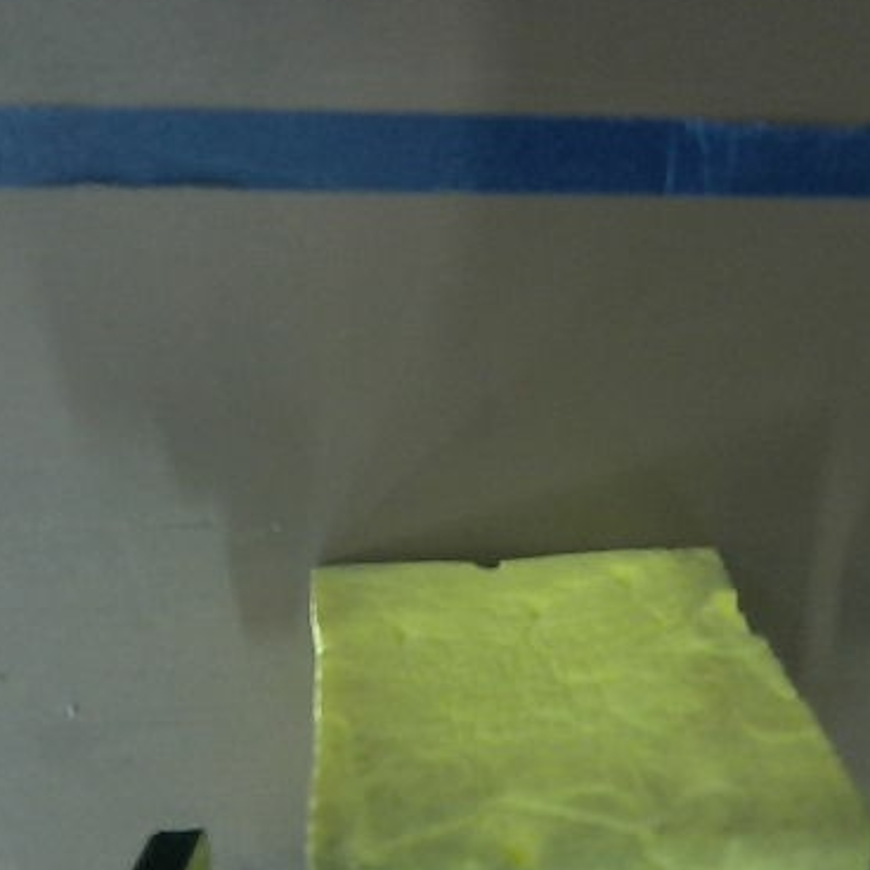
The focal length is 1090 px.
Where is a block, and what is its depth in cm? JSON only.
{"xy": [573, 800], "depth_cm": 12.0}
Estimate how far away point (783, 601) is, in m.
0.17
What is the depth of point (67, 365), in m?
0.15
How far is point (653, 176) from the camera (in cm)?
14.1
